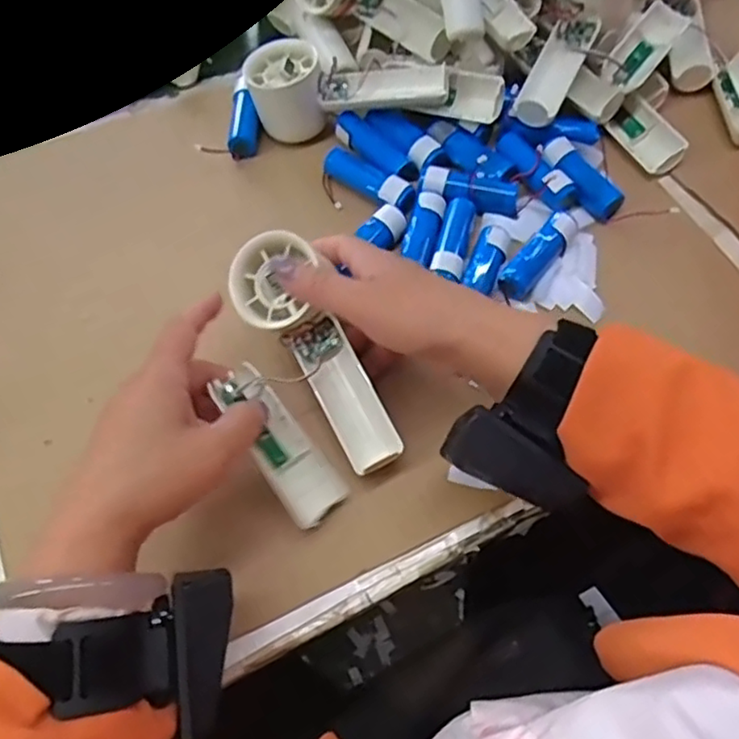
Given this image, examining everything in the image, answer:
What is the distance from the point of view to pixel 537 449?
32.8 cm

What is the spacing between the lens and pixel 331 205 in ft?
1.585

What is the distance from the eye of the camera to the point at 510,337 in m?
0.327

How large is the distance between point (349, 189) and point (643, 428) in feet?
0.940

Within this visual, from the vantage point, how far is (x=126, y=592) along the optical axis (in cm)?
28.1

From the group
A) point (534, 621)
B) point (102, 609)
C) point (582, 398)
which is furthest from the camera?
point (534, 621)

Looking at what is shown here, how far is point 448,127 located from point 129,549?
374 mm

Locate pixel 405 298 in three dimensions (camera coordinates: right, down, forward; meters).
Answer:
(0.019, -0.039, 0.348)

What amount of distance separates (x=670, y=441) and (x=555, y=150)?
10.62 inches

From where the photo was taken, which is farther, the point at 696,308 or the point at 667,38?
the point at 667,38

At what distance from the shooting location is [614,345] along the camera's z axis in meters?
0.310

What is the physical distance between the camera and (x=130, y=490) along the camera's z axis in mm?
281

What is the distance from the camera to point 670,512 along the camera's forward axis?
306 mm

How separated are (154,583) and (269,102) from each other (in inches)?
14.05

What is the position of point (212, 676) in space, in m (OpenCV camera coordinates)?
(-0.073, 0.142, 0.299)

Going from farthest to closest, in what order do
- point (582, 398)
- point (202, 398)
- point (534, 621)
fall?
1. point (534, 621)
2. point (202, 398)
3. point (582, 398)

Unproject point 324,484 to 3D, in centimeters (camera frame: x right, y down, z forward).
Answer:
(-2.6, 6.7, 37.4)

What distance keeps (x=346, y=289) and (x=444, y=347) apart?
0.064 metres

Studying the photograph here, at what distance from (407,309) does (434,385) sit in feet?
0.255

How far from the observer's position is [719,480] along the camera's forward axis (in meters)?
0.289

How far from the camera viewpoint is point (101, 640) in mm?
262

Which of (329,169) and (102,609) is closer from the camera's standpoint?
(102,609)

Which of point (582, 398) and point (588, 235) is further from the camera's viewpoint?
point (588, 235)
